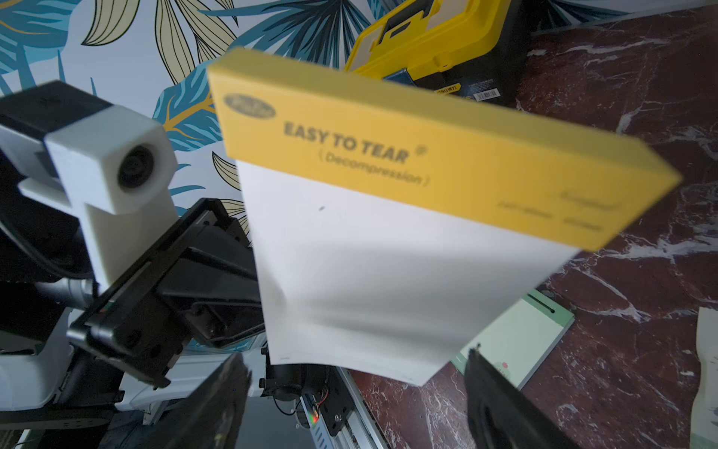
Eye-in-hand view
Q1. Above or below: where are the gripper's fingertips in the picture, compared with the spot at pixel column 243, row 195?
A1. Below

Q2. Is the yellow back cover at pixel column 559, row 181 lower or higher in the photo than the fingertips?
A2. Higher

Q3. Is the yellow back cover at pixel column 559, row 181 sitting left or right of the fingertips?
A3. Right

